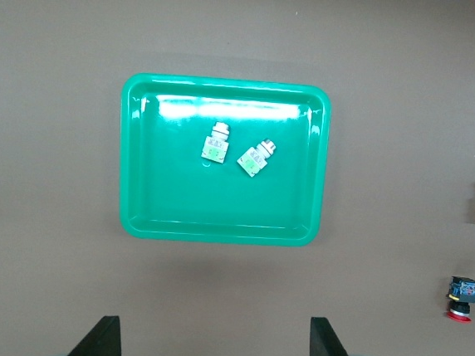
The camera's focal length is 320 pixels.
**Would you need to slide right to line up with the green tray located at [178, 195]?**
No.

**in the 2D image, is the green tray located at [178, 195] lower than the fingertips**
No.

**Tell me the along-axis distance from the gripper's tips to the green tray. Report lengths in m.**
Roughly 0.396 m.

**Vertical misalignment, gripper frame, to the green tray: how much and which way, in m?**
0.040 m up.

